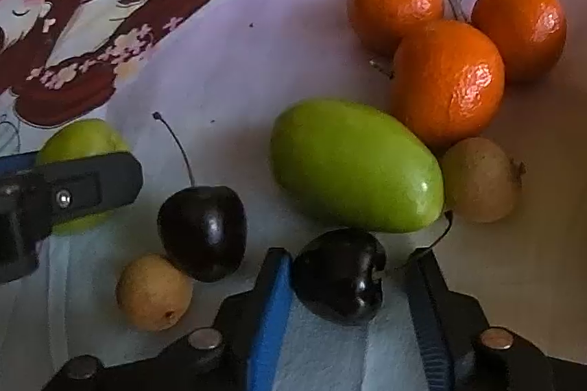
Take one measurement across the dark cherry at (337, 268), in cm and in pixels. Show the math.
Real size ≈ 2.6 cm
Edges: (333, 321), (341, 228)
Apparent size = √((341 - 333)² + (321 - 228)²) = 93 px
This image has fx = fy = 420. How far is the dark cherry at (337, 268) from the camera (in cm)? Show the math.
Depth = focal length × real size / apparent size = 420 × 2.6 / 93 = 11.7 cm
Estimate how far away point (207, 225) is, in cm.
11.7
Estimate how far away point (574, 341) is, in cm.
10.1
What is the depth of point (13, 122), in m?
0.185
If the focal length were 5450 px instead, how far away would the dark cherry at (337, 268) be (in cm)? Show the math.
Depth = focal length × real size / apparent size = 5450 × 2.6 / 93 = 152.4 cm
